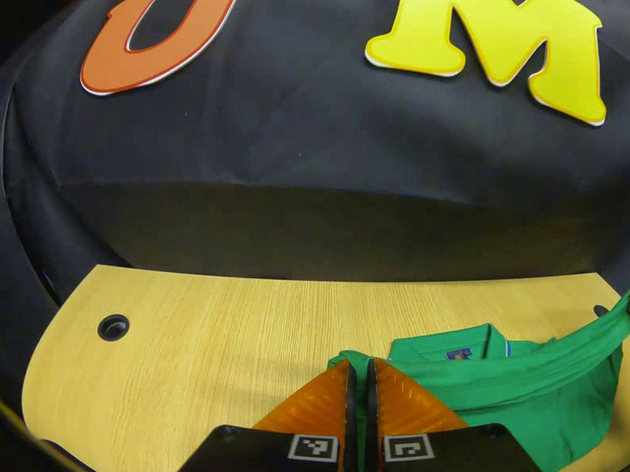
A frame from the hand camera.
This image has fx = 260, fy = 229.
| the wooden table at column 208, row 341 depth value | 0.284 m |
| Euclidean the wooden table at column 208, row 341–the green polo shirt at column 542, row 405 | 0.411 m |
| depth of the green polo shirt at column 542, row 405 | 0.126 m |
